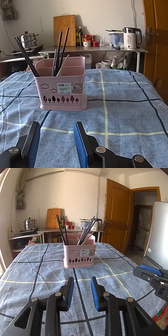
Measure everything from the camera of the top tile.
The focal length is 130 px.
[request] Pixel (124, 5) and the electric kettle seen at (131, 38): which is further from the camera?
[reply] It's pixel (124, 5).
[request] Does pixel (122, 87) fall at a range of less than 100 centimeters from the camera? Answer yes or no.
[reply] yes
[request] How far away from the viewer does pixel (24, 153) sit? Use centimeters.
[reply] I'd say 6.7 centimeters.
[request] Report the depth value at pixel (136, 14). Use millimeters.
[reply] 1504 millimeters from the camera.
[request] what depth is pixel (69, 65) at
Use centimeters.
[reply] 42.5 centimeters.
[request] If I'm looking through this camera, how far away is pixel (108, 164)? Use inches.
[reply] That's 2.5 inches.
